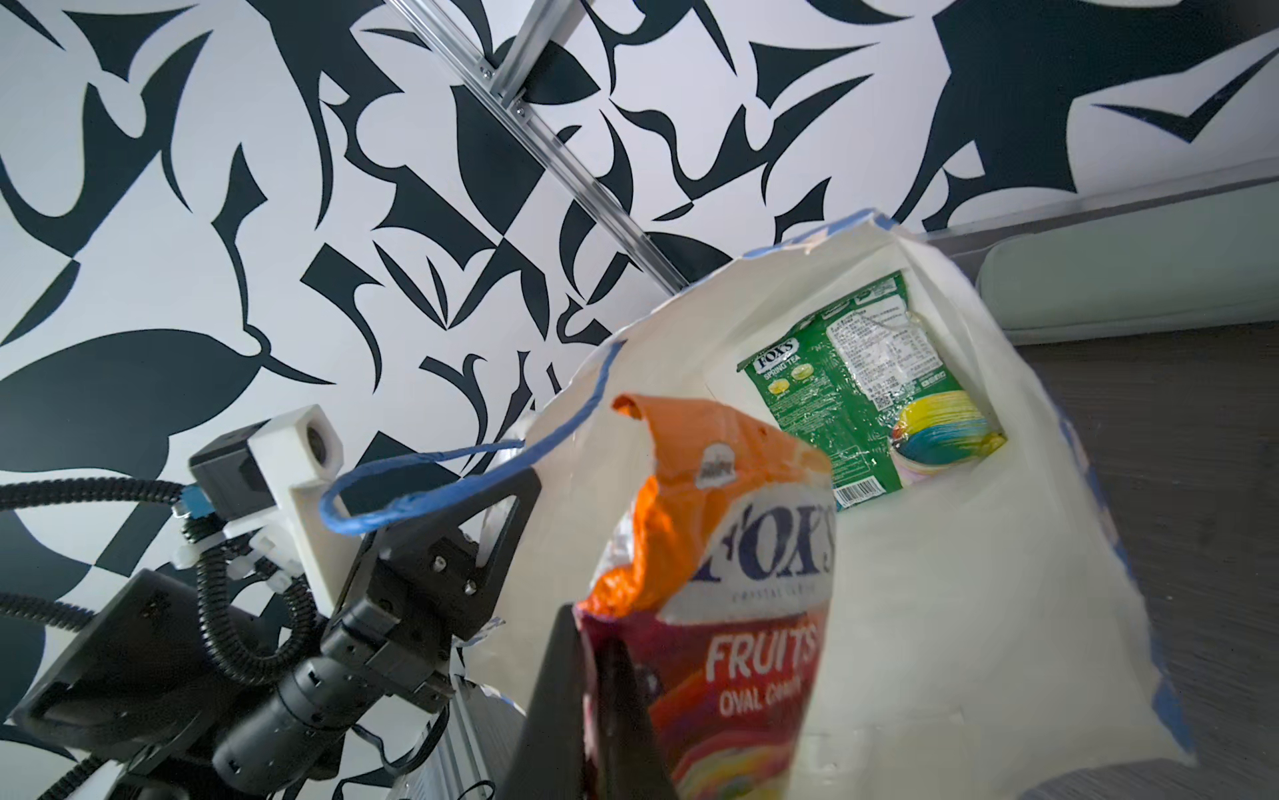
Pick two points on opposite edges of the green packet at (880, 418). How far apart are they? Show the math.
Physical size ≈ 13.7 cm
Edge pixels: (814, 312), (918, 480)
Apparent size = sqrt((918 - 814)^2 + (480 - 312)^2) = 198 px
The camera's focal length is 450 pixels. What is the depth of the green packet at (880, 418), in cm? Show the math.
Depth = focal length * physical size / apparent size = 450 * 13.7 / 198 = 31.1 cm
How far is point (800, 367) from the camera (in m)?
0.32
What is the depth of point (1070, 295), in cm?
30.4
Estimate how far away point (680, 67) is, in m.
0.49
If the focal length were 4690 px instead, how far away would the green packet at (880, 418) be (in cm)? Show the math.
Depth = focal length * physical size / apparent size = 4690 * 13.7 / 198 = 324.5 cm
